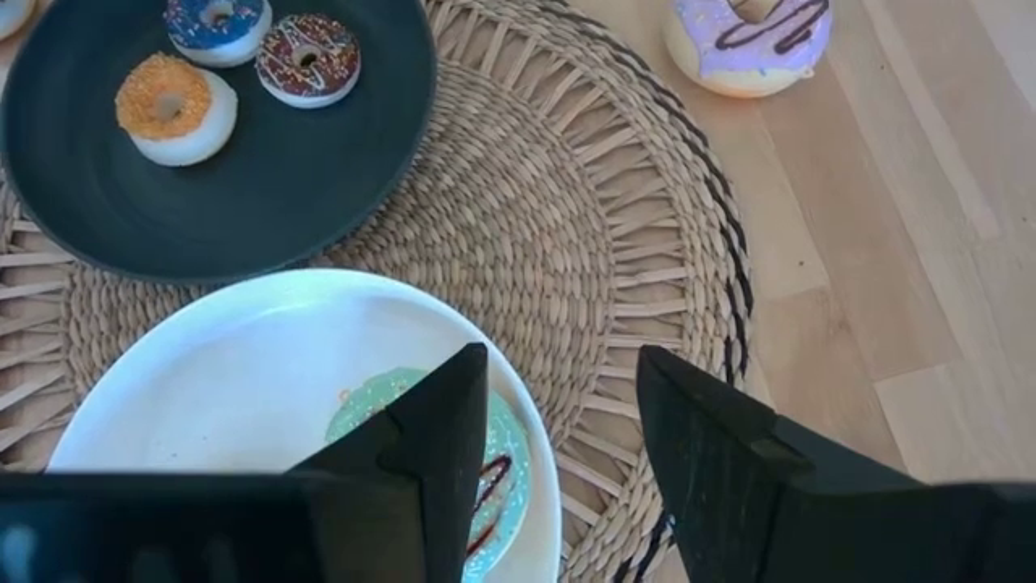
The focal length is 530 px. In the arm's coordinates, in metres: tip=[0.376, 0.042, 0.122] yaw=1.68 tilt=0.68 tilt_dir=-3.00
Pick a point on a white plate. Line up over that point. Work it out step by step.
White plate: at (243, 357)
Where the gripper would land: (546, 424)
Offset right in the image ≈ -0.133 m
Offset up in the image ≈ 0.028 m
Image right, in the arm's axes = (cos(yaw), sin(yaw)) = (cos(1.68), sin(1.68)) = (-0.109, 0.994)
Image up, in the arm's axes = (-sin(yaw), cos(yaw)) = (-0.994, -0.109)
Move = offset right * image right + offset up * image up = -0.133 * (-0.109, 0.994) + 0.028 * (-0.994, -0.109) = (-0.013, -0.135) m
New position = tip + move = (0.376, 0.042) + (-0.013, -0.135) = (0.363, -0.093) m
Distance to move = sqrt((-0.013)^2 + (-0.135)^2) = 0.136 m
Already lined up (within 0.02 m)? 0.136 >= 0.02, so no
